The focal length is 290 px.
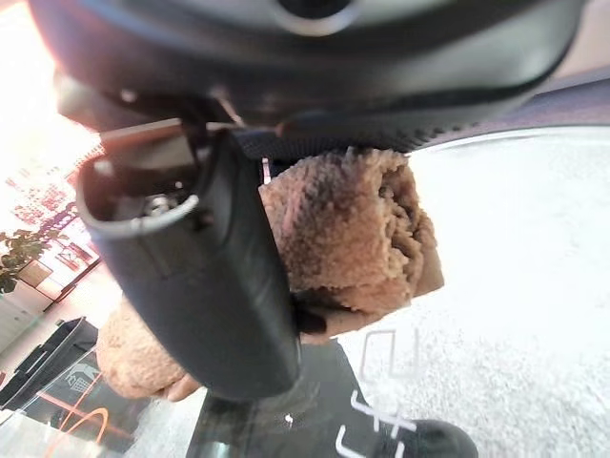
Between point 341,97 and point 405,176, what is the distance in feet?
0.114

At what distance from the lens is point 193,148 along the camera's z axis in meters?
0.054

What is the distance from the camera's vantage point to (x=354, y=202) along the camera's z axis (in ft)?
0.239

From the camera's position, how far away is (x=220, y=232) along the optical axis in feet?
0.181

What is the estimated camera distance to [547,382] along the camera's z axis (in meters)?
0.327

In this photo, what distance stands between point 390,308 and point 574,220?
1.845ft

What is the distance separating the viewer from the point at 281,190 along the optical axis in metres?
0.086

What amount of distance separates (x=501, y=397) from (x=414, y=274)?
372 millimetres

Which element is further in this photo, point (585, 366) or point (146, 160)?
point (585, 366)

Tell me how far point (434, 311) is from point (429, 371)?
10.3 cm

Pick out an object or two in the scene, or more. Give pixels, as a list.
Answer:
- cloth [348,239]

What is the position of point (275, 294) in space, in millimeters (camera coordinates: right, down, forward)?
(-7, 15, 74)

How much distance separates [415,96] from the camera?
0.052 metres

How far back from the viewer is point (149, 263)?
0.054m

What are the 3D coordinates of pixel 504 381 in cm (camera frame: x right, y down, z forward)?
(24.7, 17.5, 34.9)

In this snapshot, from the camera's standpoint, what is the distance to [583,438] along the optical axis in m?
0.278

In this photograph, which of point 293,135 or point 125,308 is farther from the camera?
point 125,308
